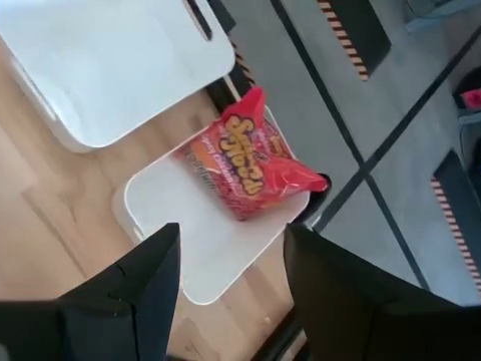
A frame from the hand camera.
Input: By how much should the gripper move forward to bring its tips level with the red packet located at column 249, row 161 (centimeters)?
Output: 22.9 cm
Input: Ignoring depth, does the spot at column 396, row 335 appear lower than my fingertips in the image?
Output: yes
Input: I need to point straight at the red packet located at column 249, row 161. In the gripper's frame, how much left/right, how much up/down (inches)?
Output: 1.3 in right and 1.7 in down
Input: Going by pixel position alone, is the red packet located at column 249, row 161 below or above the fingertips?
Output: above
